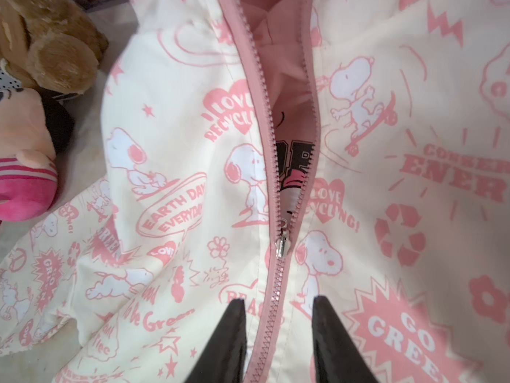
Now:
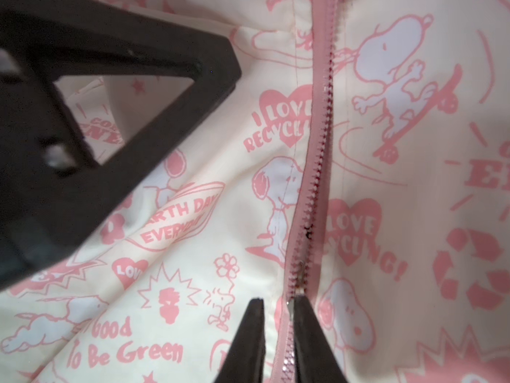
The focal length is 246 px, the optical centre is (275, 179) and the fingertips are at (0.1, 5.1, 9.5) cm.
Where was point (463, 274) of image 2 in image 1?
[395, 237]
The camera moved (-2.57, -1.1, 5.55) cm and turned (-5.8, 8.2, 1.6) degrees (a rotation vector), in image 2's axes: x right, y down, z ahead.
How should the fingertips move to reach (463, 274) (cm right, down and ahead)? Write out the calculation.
Same point in image 1: (395, 237)
Lens distortion: small
Without the rotation = (395, 237) rotated by (5.8, -8.2, -1.6) degrees = (353, 206)
Disparity in x = 353 − 463 = -110 px
Pixels from centre = 353 − 275 = 78 px
Depth = (focal length × move right − pixels from centre × move ahead) / disparity = (246 × (-2.57) − 78 × 5.55) / (-110) = (-632.22 − 432.9) / (-110) = -1065.12 / (-110) = 9.7 cm
Right of the camera ≈ 7.4 cm
Down from the camera ≈ 3.5 cm
Offset = (right, down, depth) − fingertips = (7.4, 3.5, 9.7) − (0.1, 5.1, 9.5) = (7.3, -1.6, 0.2) cm
Is that point where the fingertips would close? no
